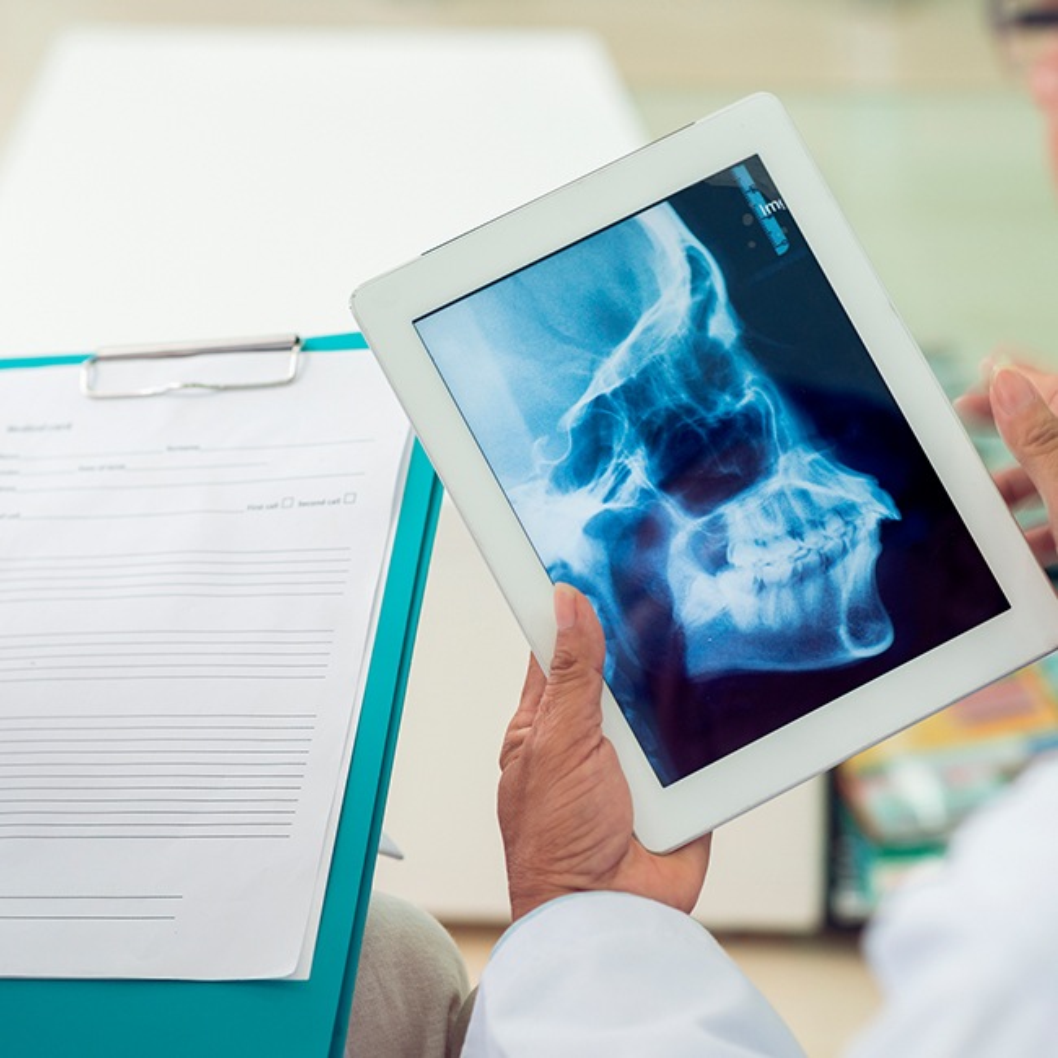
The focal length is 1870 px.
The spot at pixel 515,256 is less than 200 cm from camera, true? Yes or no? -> Yes.
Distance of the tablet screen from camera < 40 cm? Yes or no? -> No.
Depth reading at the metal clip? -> 84.2 cm.
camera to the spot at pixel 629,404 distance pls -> 75.1 cm.
